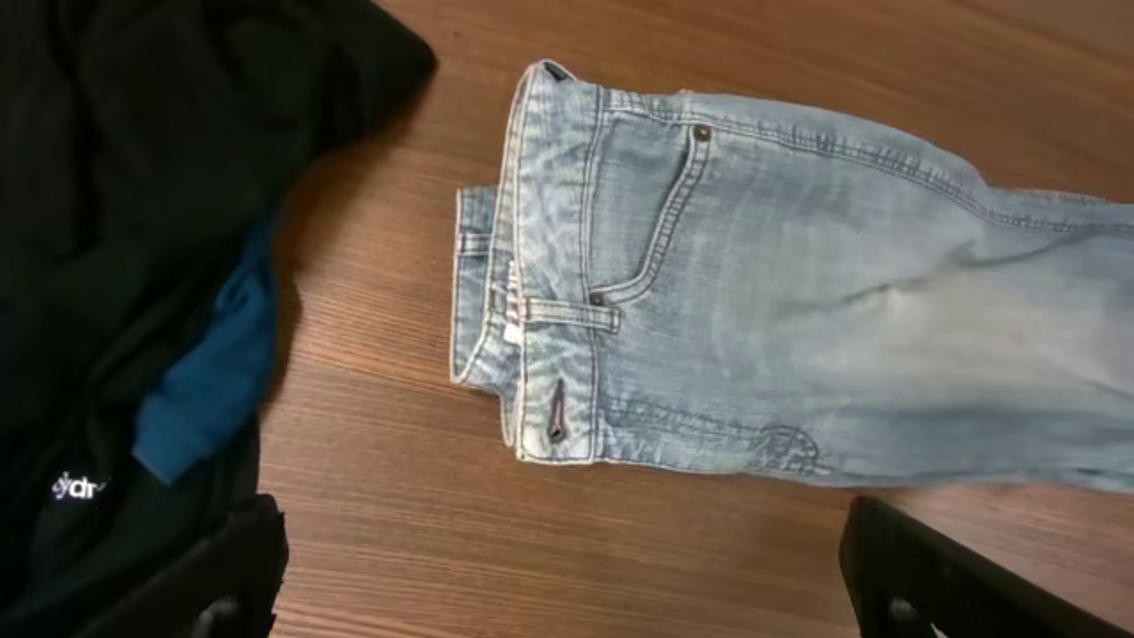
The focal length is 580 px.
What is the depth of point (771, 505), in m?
0.34
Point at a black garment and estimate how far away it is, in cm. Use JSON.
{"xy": [179, 98], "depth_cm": 25.6}
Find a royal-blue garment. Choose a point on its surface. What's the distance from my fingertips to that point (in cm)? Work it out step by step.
Where the fingertips would meet: pixel (562, 524), depth: about 9.5 cm
Royal-blue garment: pixel (202, 401), depth: about 27.3 cm
Ahead = object depth - fingertip depth = 27.3 - 9.5 = 17.8 cm
Right of the fingertips: about -17.4 cm
Down from the fingertips: about 0.5 cm
Straight-line distance = sqrt(ahead^2 + right^2 + down^2) = sqrt(17.8^2 + (-17.4)^2 + 0.5^2) = 24.9 cm
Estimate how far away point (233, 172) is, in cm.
27.0
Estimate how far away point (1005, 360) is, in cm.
35.9
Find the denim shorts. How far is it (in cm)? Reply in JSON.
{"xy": [762, 298], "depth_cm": 33.1}
